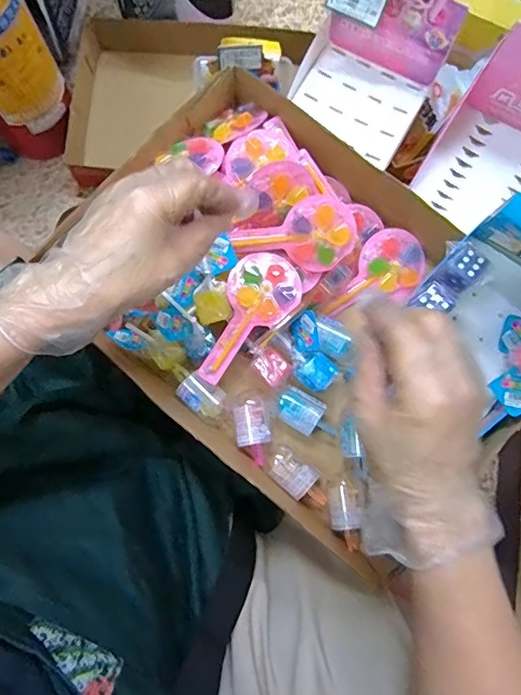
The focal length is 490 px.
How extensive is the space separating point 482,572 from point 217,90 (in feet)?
1.508

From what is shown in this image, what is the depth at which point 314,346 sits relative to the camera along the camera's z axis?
45.1 centimetres

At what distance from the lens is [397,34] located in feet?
1.755

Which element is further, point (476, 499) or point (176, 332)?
point (176, 332)

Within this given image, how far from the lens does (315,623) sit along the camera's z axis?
0.399 metres

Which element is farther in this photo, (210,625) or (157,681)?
(210,625)

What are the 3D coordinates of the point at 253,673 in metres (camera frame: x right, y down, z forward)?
(-0.006, 0.254, 0.382)

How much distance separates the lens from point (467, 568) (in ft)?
0.937

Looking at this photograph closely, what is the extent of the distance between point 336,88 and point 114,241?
0.428m

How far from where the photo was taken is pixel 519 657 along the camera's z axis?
0.280 meters

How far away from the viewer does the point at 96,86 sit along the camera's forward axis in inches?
35.81

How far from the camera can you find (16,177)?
850 mm

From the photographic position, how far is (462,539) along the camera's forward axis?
0.280 m

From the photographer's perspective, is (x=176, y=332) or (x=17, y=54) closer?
(x=176, y=332)

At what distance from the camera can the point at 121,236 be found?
29.1cm

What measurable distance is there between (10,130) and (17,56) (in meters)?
0.135

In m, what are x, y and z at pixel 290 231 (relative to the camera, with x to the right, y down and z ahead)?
(0.028, -0.109, 0.460)

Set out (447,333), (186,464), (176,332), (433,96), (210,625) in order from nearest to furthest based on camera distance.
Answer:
(447,333) < (210,625) < (176,332) < (186,464) < (433,96)

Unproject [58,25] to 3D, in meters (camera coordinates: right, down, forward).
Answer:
(-0.331, -0.529, 0.805)

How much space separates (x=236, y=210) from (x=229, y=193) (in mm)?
17

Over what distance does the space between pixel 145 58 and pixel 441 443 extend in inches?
35.64

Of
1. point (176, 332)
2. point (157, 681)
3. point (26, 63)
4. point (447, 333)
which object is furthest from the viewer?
point (26, 63)

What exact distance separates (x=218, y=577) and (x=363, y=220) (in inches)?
14.05
